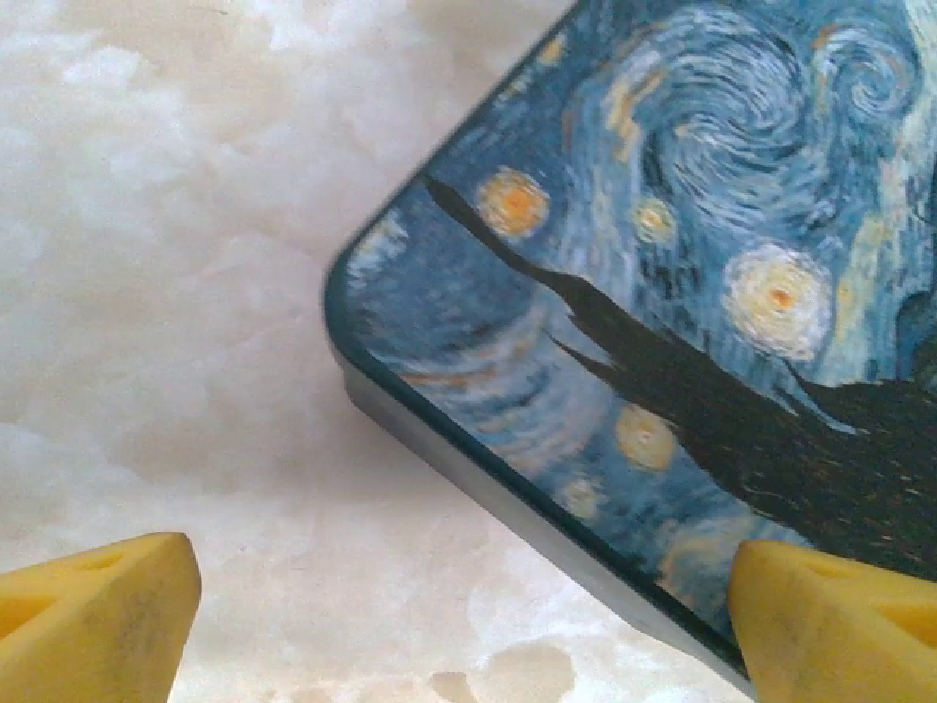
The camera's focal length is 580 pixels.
What's the left-right separation from the fingertips to the blue Starry Night tin at (639, 311) (inches)?
right by 1.2
From the gripper's perspective, how far above or below its aim is the blue Starry Night tin at (639, 311) (inches)?
up by 1.3
